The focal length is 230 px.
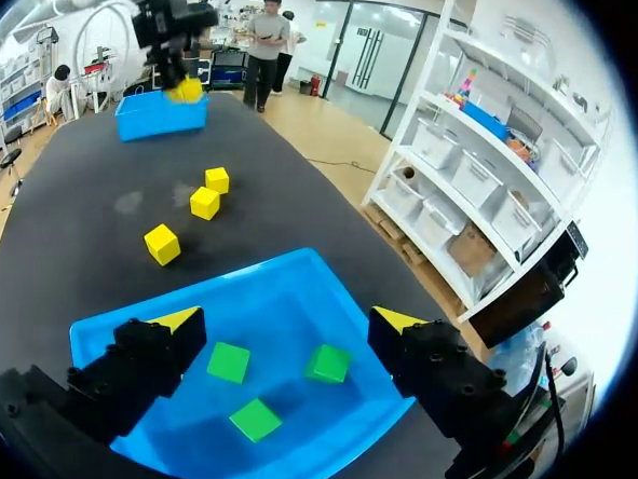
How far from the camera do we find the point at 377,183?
1.28m

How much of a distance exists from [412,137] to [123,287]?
5.098 feet

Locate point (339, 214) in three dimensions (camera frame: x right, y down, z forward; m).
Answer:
(0.033, -0.041, 0.365)

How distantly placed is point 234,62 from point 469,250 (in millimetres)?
3142

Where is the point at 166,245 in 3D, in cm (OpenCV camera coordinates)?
(-16.3, 0.7, 20.7)

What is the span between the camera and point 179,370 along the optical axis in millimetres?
71

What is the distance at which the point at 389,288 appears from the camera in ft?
0.96

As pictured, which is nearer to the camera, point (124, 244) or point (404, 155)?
point (124, 244)

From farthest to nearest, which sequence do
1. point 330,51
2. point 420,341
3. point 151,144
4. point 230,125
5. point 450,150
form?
point 330,51
point 450,150
point 230,125
point 151,144
point 420,341

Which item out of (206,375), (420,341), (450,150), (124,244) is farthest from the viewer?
(450,150)

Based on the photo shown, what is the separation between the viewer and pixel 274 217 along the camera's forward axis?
32.0 cm

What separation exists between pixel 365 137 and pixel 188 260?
2556 mm

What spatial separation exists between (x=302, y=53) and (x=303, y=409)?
3.98 m

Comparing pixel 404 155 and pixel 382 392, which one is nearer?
pixel 382 392

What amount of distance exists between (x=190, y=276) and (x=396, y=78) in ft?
10.43

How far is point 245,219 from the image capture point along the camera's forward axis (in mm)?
302

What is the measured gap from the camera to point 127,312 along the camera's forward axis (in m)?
0.12

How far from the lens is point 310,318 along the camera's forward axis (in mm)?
230

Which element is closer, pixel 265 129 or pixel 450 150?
pixel 265 129

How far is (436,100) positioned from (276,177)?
0.95 metres

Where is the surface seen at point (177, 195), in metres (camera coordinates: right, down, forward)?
(-0.213, -0.066, 0.294)

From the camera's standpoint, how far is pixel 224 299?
180mm

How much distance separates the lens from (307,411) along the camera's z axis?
0.549 ft
